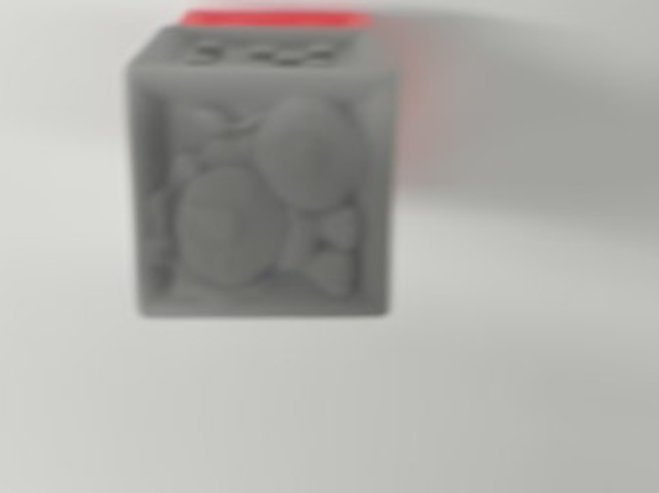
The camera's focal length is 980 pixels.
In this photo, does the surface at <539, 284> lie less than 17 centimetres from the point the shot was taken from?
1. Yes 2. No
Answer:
2.
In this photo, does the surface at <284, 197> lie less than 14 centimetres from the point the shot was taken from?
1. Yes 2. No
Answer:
2.
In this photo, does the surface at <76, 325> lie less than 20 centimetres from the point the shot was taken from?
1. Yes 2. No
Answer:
2.
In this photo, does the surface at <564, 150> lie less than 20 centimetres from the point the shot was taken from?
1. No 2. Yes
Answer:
1.
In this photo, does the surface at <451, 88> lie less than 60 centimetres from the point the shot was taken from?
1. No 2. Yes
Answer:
2.
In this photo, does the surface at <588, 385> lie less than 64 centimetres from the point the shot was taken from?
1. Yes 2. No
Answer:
1.
